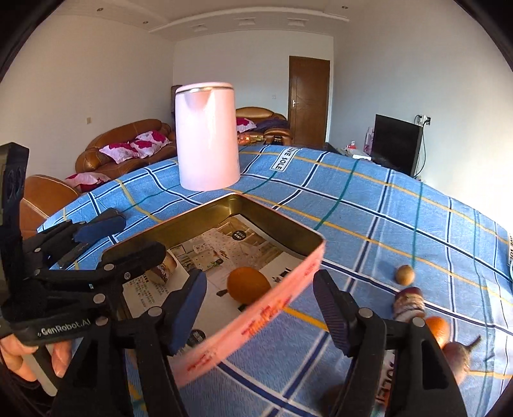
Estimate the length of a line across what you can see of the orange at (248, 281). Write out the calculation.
Real size ≈ 3.5 cm
Edges: (231, 296), (261, 272)
Apparent size = √((261 − 231)² + (296 − 272)²) = 38 px
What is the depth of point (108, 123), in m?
2.025
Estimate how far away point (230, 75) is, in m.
3.249
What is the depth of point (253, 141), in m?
2.644
